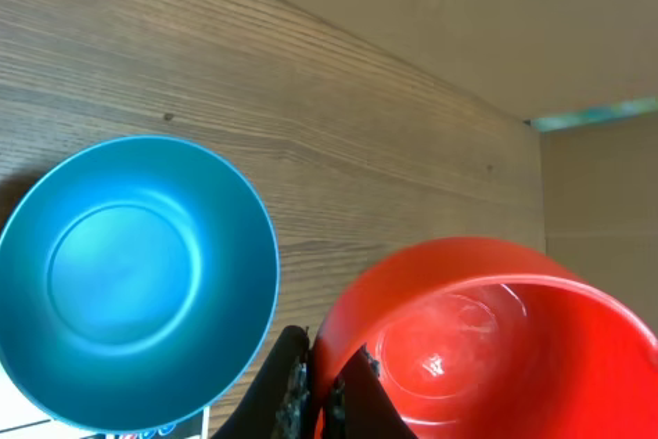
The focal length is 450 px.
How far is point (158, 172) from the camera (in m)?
0.305
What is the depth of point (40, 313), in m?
0.265
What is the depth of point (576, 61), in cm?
61.0
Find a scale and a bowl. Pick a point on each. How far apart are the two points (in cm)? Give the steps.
Scale: pixel (7, 417), depth: about 26.8 cm
Bowl: pixel (133, 274), depth: about 31.1 cm
Offset across the image: about 9.7 cm
Depth offset = 31.1 - 26.8 = 4.3 cm
Total distance = sqrt(offset across the image^2 + depth offset^2) = sqrt(9.7^2 + 4.3^2) = 10.6 cm
